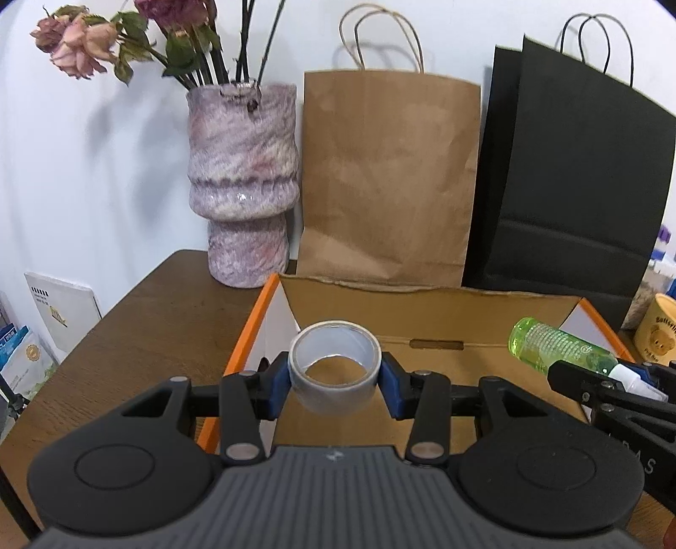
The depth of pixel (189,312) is 33.6 centimetres.
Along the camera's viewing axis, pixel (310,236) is 39.7 centimetres out.
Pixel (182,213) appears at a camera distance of 47.1 centimetres.
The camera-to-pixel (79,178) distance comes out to 46.2 centimetres.
